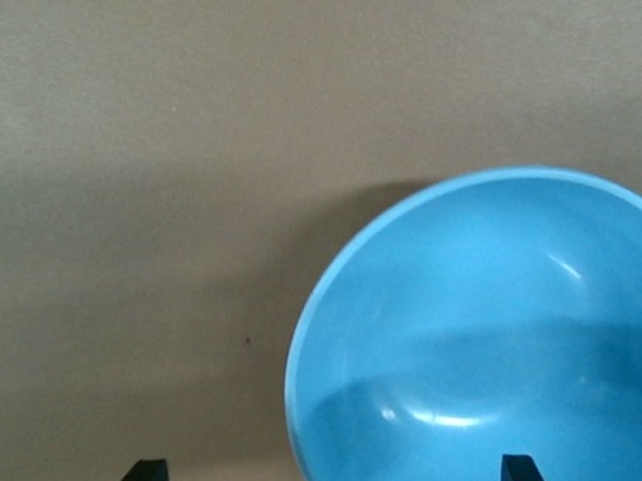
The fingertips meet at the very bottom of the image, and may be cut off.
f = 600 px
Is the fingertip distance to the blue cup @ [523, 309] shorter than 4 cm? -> No
